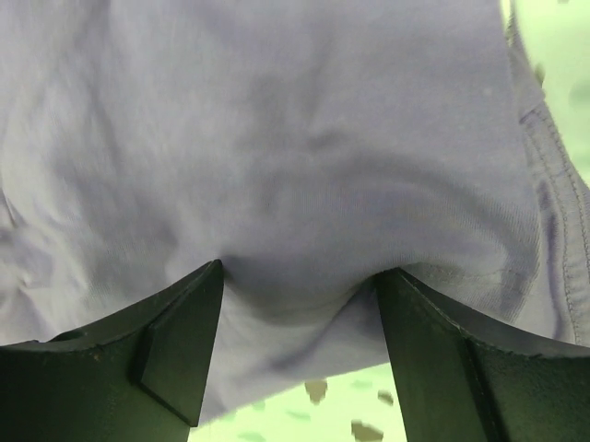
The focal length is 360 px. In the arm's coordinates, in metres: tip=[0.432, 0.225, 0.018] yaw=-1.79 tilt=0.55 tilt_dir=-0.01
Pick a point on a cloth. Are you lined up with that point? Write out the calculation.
Cloth: at (318, 145)
Spot straight below the gripper: (299, 270)
Error right in the picture ≈ 0.008 m
Error up in the picture ≈ 0.051 m
Picture right, in the arm's axes = (cos(yaw), sin(yaw)) = (cos(-1.79), sin(-1.79)) = (-0.217, -0.976)
Picture up, in the arm's axes = (-sin(yaw), cos(yaw)) = (0.976, -0.217)
Move = error right * picture right + error up * picture up = 0.008 * (-0.217, -0.976) + 0.051 * (0.976, -0.217) = (0.048, -0.019) m
New position = tip + move = (0.432, 0.225) + (0.048, -0.019) = (0.480, 0.206) m
Distance to move = sqrt(0.048^2 + (-0.019)^2) = 0.052 m
Lined up (within 0.02 m)? 0.052 >= 0.02, so no
